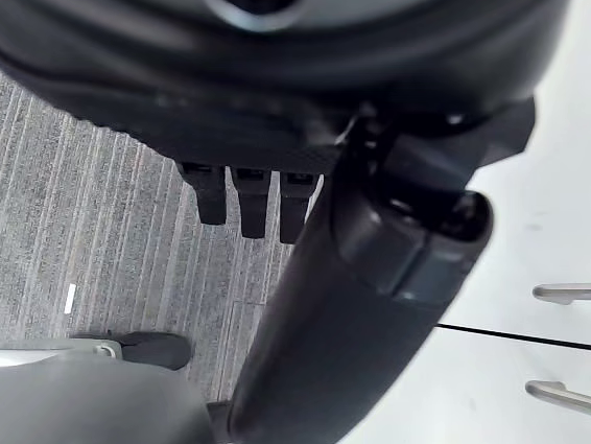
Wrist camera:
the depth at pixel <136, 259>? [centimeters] It's 56.3 cm away.
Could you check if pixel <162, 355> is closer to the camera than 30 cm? no
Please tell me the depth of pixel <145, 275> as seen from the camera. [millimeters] About 566 mm from the camera.
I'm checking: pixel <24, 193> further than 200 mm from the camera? yes
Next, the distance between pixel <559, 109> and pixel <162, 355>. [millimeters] Just about 609 mm.
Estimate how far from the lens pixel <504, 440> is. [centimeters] Its depth is about 22.6 cm.
